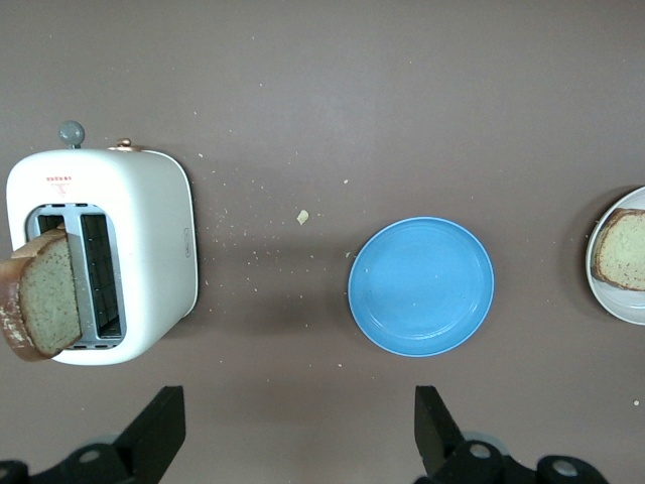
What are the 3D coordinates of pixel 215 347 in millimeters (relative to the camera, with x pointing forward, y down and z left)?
(574, 149, 163)

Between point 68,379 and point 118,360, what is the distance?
0.871 ft

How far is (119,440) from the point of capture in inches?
4.48

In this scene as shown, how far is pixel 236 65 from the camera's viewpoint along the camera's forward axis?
49.8cm

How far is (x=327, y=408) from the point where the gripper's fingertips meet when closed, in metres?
0.467

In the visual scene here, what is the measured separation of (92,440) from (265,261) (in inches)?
15.82

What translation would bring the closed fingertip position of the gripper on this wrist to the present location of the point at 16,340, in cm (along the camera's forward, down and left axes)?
(16.0, 1.6, 24.8)

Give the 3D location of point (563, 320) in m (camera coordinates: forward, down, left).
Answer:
(0.565, 0.107, -0.347)

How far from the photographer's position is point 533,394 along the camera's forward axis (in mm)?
588

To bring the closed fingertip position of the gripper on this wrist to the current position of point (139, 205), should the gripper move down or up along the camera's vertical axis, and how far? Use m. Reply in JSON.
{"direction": "up", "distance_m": 0.103}

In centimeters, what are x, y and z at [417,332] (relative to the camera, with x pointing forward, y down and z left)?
(56.3, 12.4, -13.2)

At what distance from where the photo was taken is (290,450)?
0.608 metres

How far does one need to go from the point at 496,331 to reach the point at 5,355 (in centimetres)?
72.9

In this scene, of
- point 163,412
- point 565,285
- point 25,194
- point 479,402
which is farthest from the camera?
point 479,402

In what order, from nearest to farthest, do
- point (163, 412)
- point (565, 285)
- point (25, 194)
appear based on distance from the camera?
point (163, 412) < point (25, 194) < point (565, 285)

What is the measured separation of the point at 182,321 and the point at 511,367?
0.490 metres

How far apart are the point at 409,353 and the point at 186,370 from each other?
0.330 meters

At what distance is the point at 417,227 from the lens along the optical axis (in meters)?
0.526

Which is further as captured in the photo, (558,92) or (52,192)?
(558,92)

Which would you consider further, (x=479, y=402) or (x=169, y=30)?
(x=479, y=402)

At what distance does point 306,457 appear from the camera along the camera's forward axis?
2.001ft

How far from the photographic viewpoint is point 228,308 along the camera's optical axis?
562 mm

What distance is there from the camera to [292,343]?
0.573 m

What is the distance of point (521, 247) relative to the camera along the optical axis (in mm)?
544

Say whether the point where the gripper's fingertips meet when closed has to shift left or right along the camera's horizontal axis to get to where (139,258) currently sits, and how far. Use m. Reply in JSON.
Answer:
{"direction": "left", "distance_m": 0.175}

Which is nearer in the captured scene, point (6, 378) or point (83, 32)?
point (83, 32)

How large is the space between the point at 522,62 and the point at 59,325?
1.992ft
